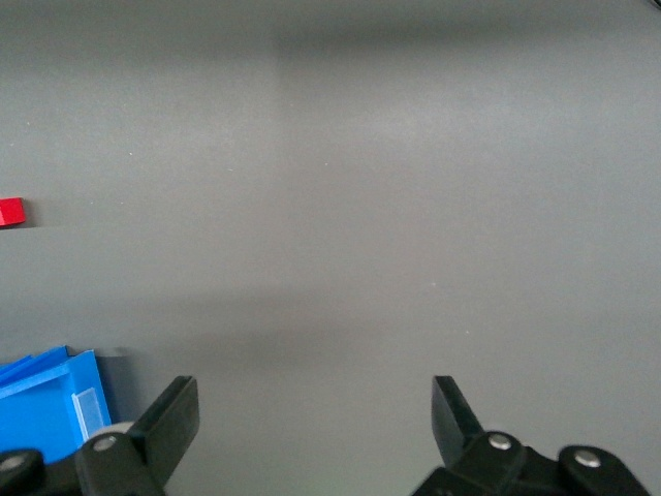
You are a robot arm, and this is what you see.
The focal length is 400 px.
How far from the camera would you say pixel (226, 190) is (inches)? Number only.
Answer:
21.8
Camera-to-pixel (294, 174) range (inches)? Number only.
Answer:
21.5
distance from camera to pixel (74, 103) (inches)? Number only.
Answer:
21.4
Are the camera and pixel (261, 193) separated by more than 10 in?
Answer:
Yes
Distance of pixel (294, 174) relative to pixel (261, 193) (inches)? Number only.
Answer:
2.1
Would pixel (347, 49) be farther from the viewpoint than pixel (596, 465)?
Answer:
Yes
